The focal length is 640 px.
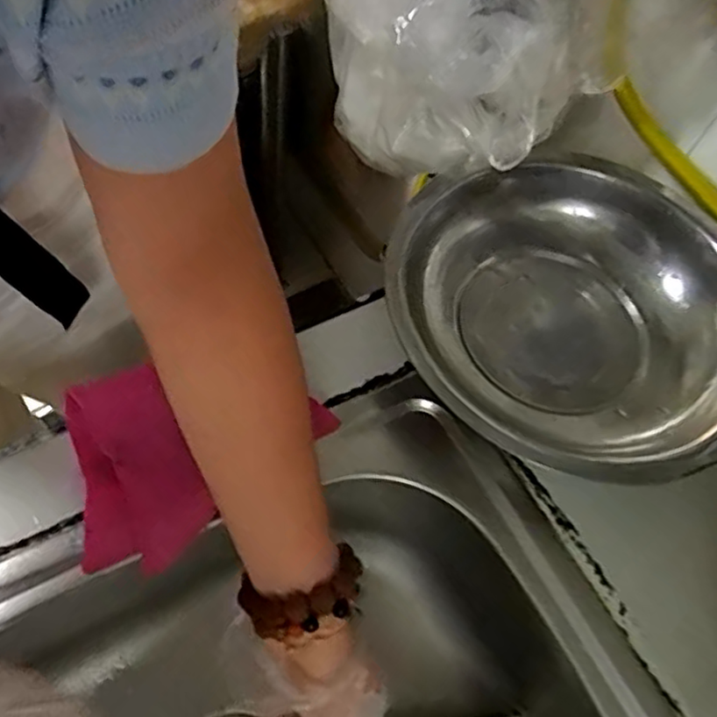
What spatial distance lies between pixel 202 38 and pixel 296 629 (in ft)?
1.045

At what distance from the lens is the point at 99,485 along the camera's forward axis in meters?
0.428

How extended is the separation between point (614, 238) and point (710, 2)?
181 mm

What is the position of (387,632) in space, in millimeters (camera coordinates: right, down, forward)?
(20, 225, 571)

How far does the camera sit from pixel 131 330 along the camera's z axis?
1.846 feet

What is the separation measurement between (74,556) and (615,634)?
34.7 centimetres

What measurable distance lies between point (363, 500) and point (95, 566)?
0.726ft

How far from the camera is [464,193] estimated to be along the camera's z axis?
1.723 ft

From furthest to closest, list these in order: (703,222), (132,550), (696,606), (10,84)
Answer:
(703,222)
(696,606)
(132,550)
(10,84)

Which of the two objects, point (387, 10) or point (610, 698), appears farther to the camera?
point (387, 10)

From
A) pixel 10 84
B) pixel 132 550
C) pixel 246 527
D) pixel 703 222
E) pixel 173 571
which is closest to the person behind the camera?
pixel 10 84

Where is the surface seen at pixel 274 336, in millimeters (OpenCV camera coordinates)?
(-45, -12, 335)

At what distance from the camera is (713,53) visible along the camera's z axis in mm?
467

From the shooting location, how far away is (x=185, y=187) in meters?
0.297

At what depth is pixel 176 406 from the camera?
35.9 cm

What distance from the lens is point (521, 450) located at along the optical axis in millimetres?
434

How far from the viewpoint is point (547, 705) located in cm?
51.7

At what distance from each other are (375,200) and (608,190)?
48.6 centimetres

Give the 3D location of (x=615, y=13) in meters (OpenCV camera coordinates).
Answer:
(0.195, -0.264, 0.489)

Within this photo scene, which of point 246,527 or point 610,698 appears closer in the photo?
point 246,527

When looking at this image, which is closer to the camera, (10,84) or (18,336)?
(10,84)

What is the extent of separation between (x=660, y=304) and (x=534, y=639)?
27.3cm

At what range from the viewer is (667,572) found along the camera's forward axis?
48.7 cm
